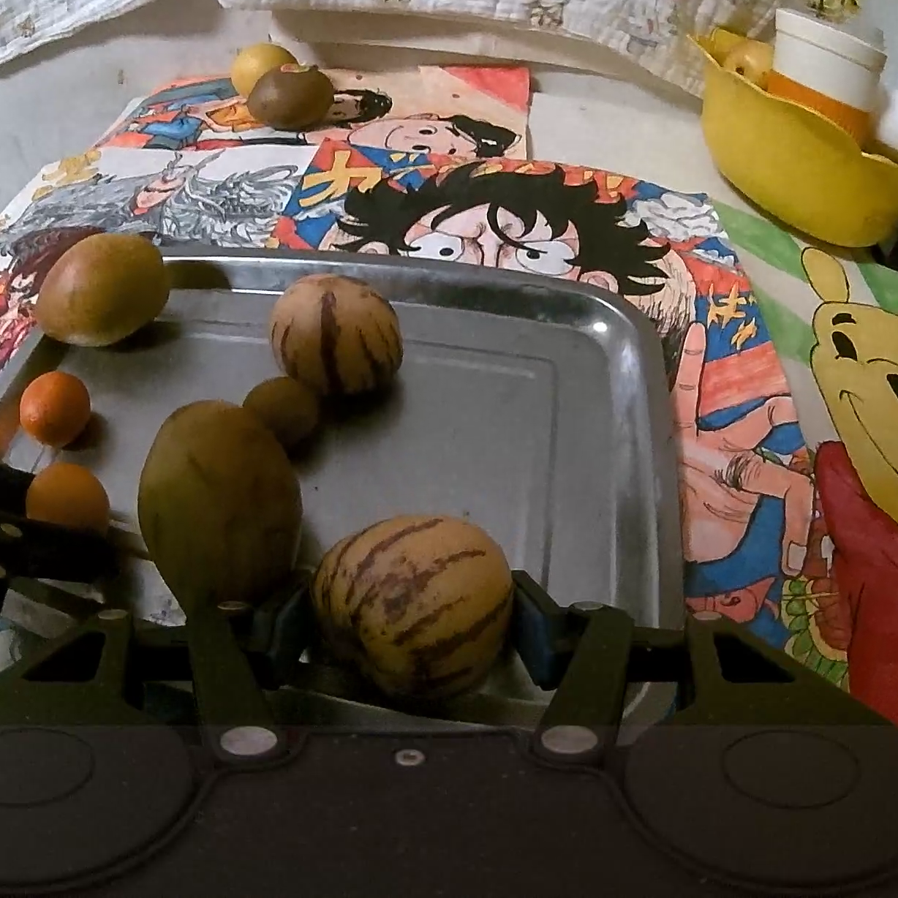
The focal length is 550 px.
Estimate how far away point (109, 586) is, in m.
0.175
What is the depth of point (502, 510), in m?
0.192
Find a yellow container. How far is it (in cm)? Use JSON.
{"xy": [783, 153], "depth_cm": 24.0}
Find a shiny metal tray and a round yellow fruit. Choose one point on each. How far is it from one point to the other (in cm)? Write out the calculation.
Shiny metal tray: pixel (527, 414), depth ≈ 21.5 cm
Round yellow fruit: pixel (413, 599), depth ≈ 11.0 cm
Difference in the image plane ≈ 6.5 cm
Depth difference = 21.5 - 11.0 = 10.5 cm
Total distance = √(difference in the image plane² + depth difference²) = √(6.5² + 10.5²) = 12.3 cm
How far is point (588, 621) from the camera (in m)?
0.095
